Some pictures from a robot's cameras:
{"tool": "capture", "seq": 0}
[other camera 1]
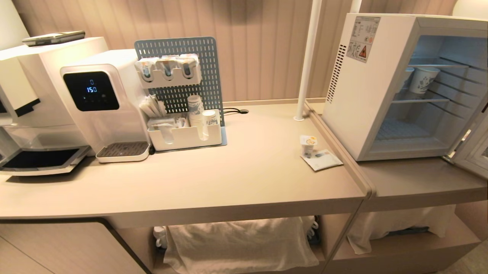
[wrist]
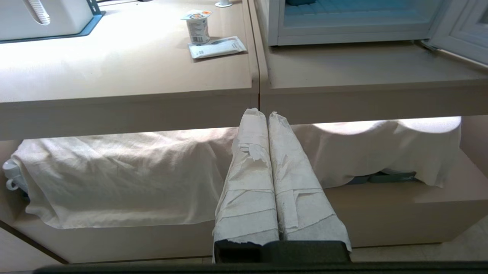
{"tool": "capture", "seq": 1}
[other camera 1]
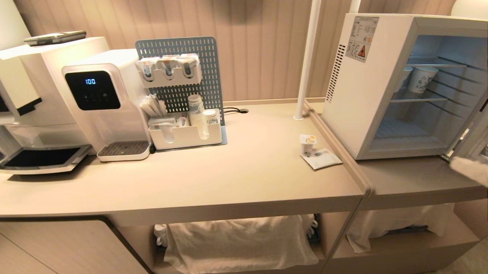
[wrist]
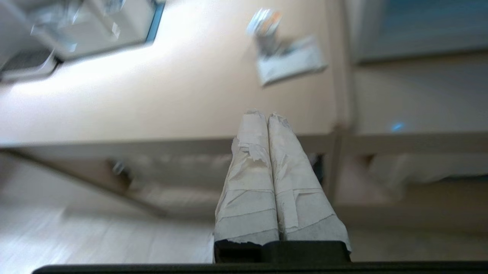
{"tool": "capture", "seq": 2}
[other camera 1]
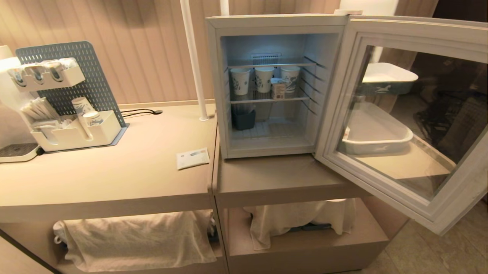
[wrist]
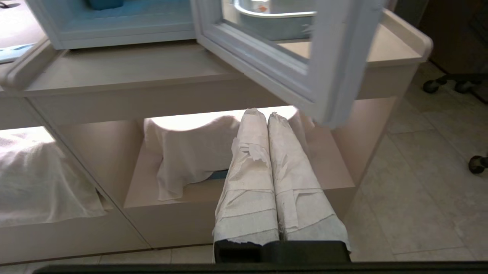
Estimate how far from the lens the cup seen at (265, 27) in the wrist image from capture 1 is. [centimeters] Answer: 47.0 cm
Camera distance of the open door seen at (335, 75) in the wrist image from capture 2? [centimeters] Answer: 28.0 cm
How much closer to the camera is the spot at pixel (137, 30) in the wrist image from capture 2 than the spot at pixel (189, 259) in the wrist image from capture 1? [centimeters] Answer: 66.5 cm
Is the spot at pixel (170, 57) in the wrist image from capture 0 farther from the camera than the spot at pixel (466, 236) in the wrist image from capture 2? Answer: No
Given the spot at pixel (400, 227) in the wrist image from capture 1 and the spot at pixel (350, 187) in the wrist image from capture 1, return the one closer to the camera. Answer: The spot at pixel (350, 187) in the wrist image from capture 1
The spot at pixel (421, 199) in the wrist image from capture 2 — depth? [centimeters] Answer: 122.4 cm
